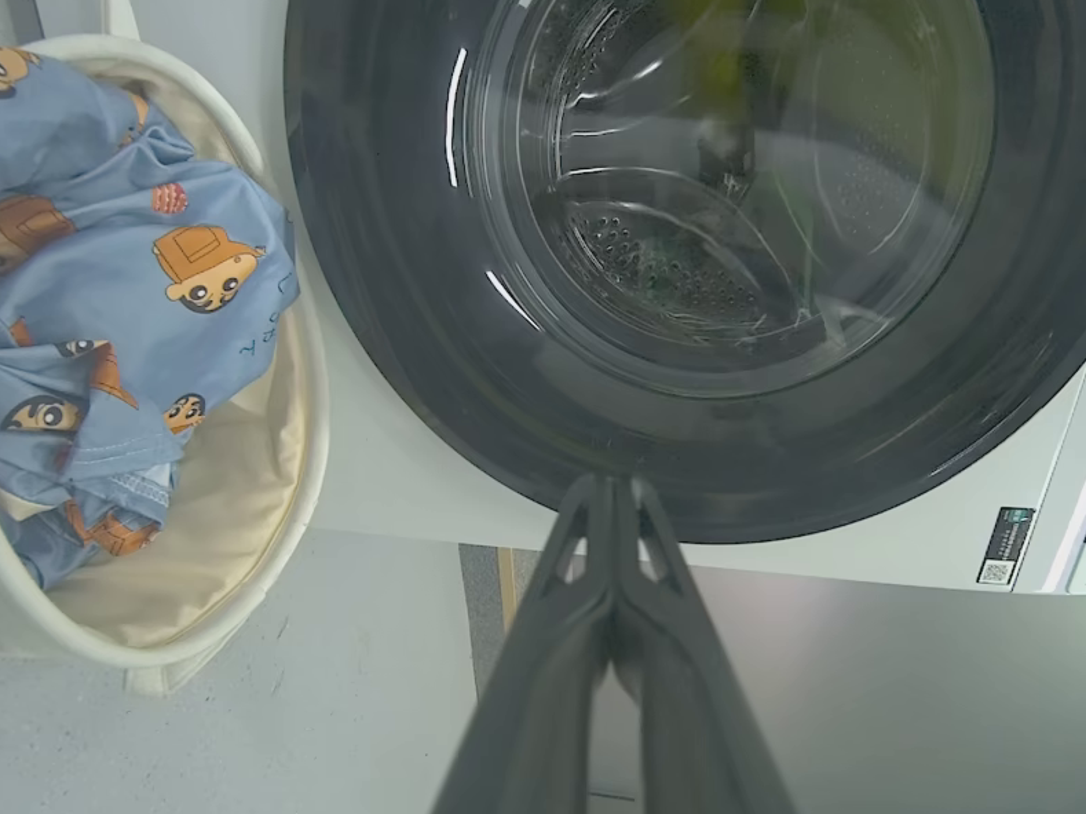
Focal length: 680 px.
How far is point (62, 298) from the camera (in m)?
0.300
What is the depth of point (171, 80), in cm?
34.6
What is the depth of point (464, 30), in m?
0.393
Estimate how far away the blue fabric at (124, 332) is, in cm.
30.8
